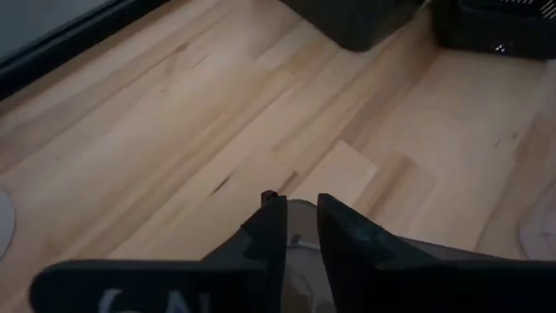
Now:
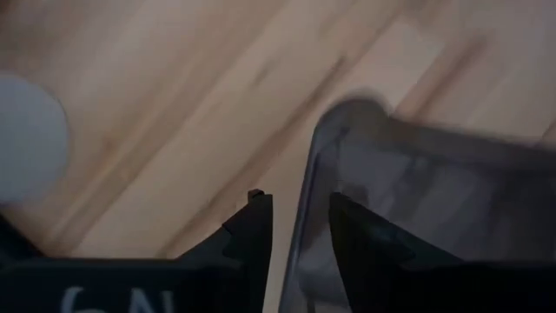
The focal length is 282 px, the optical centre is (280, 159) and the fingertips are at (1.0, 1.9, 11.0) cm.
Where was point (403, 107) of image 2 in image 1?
[357, 207]
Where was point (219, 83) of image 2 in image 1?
[180, 189]
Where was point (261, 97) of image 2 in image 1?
[220, 202]
